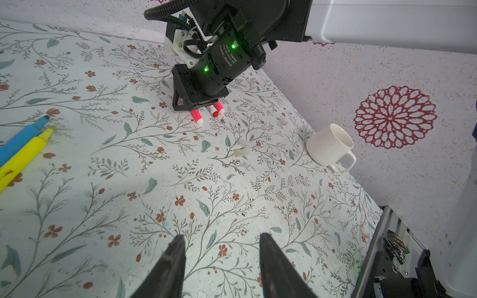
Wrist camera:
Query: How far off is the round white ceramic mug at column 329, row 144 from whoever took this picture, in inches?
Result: 17.8
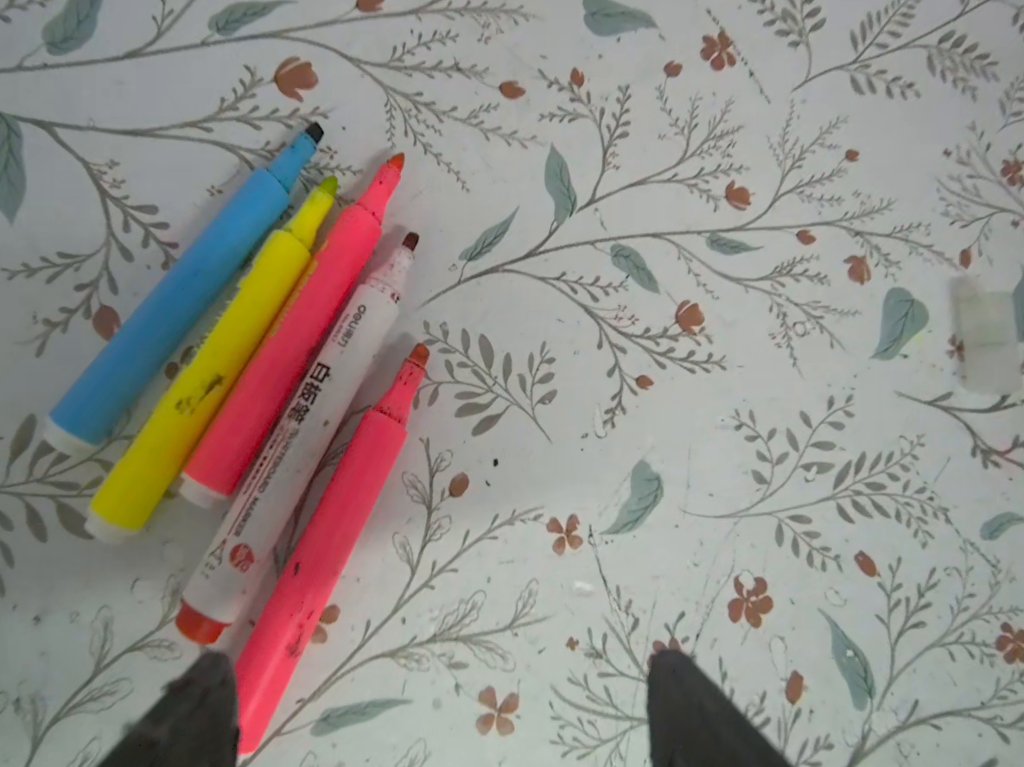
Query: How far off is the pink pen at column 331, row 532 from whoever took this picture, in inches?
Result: 6.7
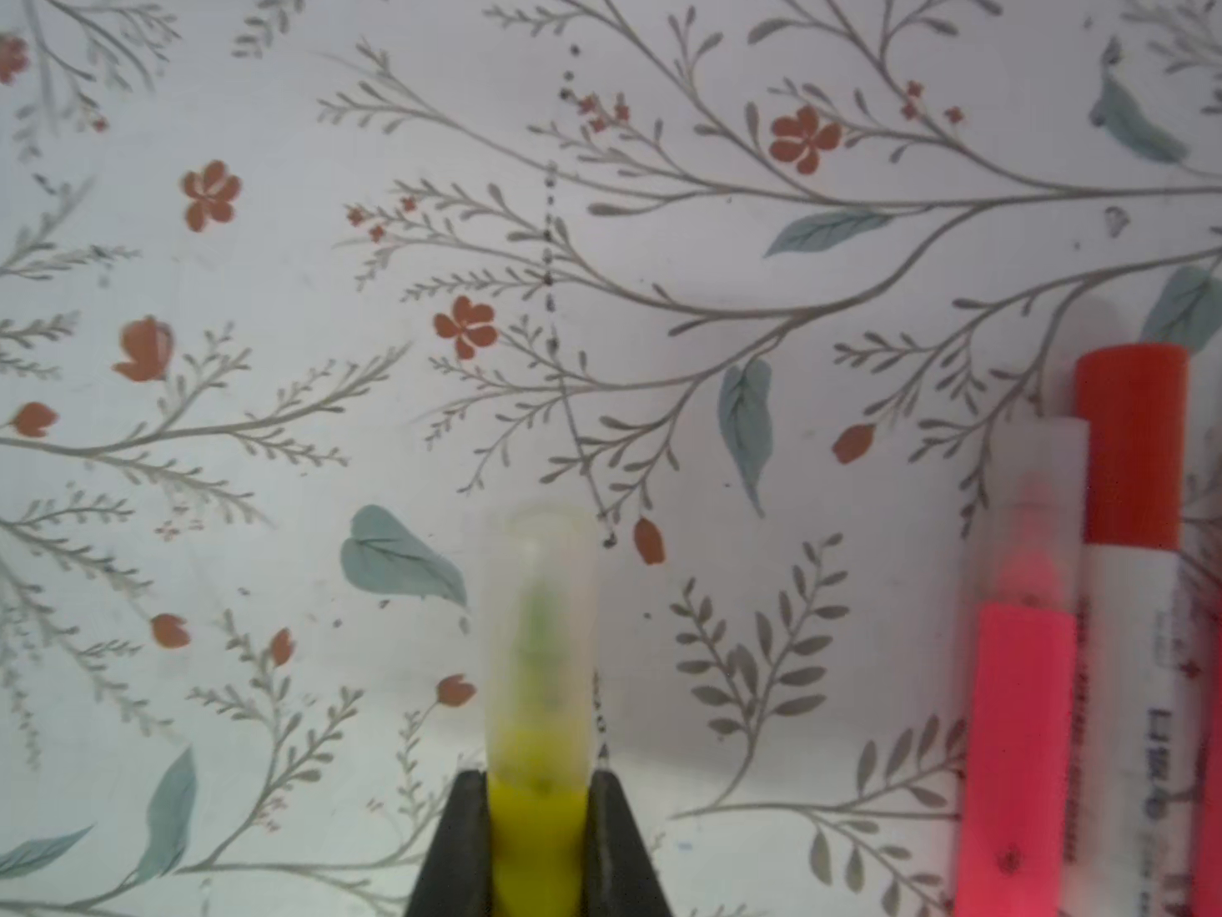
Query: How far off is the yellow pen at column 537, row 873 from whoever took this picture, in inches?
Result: 3.0
